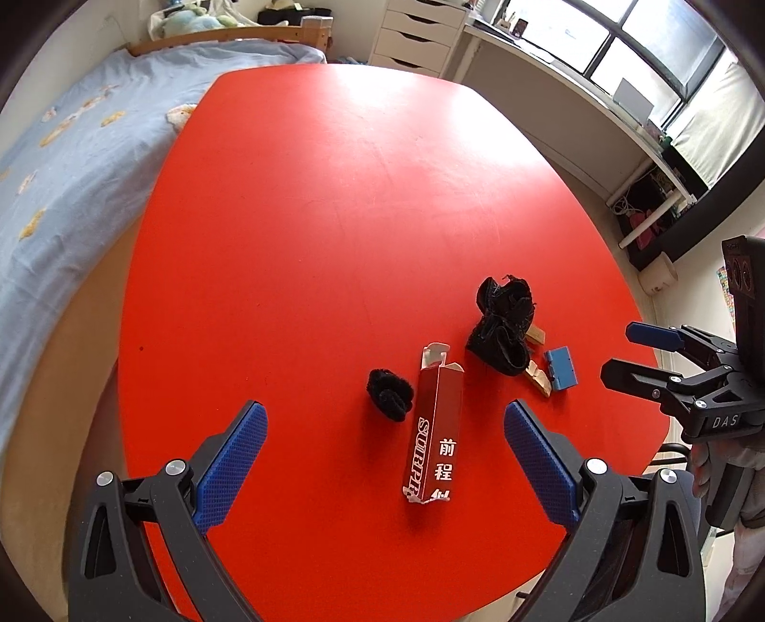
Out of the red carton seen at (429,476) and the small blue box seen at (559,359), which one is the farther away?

The small blue box, it's more distant.

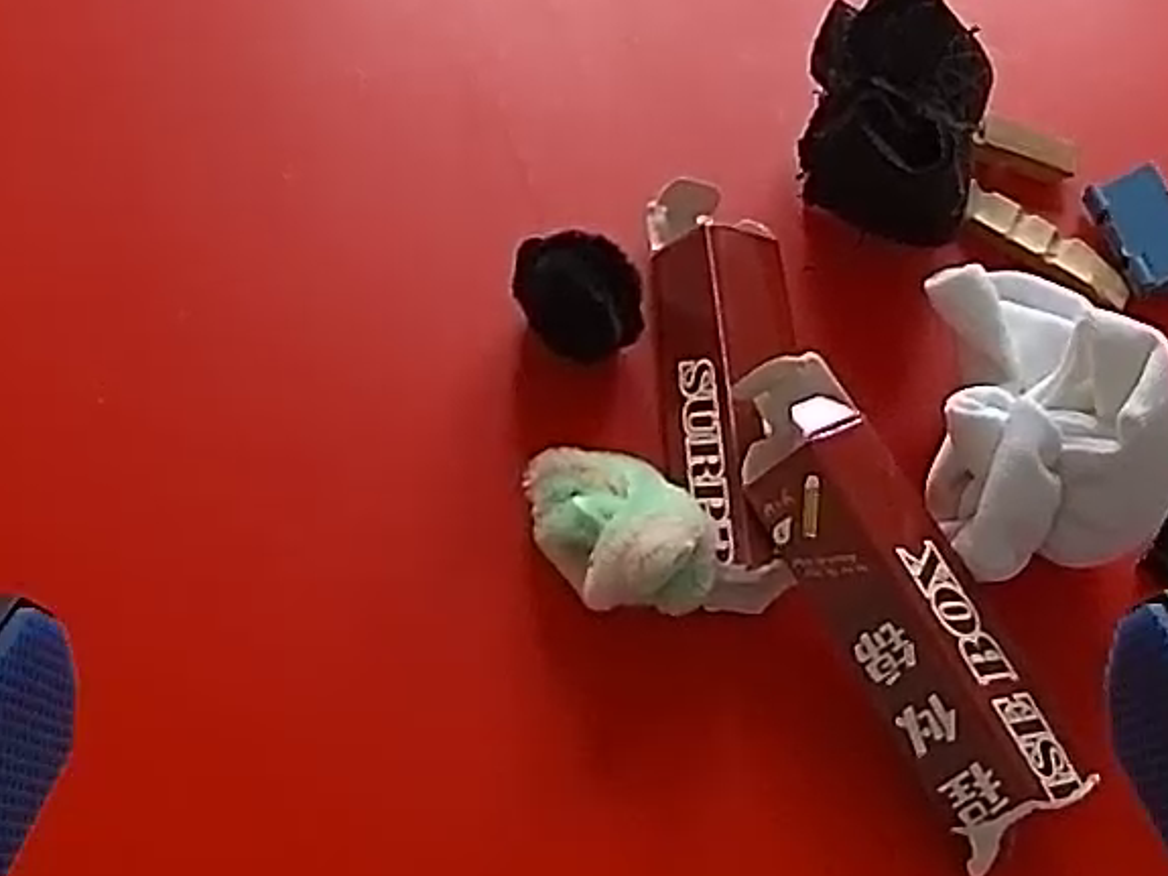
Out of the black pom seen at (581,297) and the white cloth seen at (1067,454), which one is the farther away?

The black pom, it's more distant.

